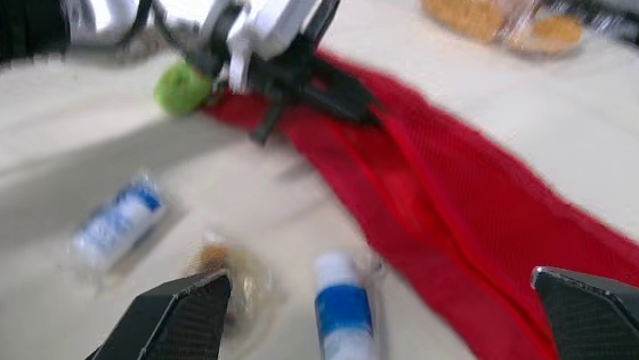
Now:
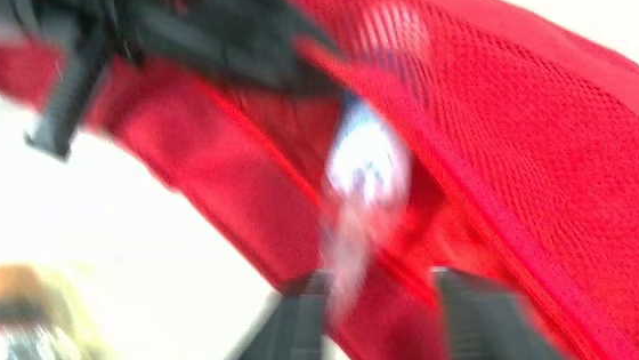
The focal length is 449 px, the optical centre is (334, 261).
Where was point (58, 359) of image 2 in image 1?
[238, 288]
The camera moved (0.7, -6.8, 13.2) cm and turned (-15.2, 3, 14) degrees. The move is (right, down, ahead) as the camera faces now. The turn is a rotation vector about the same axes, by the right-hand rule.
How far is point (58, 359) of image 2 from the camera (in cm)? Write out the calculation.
In image 1: (238, 288)
Lens distortion: small
With the camera's turn undone = (238, 288) rotated by (15.2, -3, -14) degrees = (207, 195)
Disparity in y = 195 - 359 = -164 px
Pixels from centre = 195 - 261 = -66 px
Depth = (focal length × move down - pixels from centre × move ahead) / disparity = (449 × (-6.8) - (-66) × 13.2) / (-164) = (-3053.2 - (-871.2)) / (-164) = -2182 / (-164) = 13.3 cm
